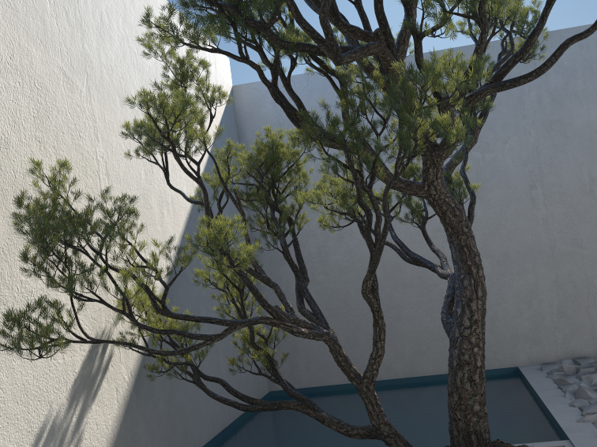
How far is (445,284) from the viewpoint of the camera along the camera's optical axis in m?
5.89

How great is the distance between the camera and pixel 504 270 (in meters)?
5.81

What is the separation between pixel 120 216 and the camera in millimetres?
2570

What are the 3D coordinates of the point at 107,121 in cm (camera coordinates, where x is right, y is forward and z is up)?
(-100, 373, 53)

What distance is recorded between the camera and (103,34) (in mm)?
3840

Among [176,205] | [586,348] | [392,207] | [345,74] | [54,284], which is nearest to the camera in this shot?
[54,284]

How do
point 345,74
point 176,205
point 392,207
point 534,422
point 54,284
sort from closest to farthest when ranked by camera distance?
1. point 54,284
2. point 345,74
3. point 392,207
4. point 534,422
5. point 176,205

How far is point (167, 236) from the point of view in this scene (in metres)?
4.32

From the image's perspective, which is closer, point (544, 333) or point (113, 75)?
point (113, 75)

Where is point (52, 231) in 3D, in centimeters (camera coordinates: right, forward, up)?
(-76, 218, -3)

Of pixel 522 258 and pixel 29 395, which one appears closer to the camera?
pixel 29 395

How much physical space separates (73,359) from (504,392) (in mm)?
3226

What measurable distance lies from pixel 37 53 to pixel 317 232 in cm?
337

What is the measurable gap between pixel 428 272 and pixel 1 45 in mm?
3988

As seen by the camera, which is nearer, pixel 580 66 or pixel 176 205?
pixel 176 205

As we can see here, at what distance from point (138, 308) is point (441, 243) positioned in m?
3.38

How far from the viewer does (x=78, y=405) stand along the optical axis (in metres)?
3.04

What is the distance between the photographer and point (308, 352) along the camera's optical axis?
610 cm

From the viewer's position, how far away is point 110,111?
12.4 ft

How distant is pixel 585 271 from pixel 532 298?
480 mm

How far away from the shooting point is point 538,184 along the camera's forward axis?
5.78 m

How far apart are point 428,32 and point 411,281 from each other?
3611mm

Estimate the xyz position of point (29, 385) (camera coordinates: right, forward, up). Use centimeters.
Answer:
(-104, 272, -63)
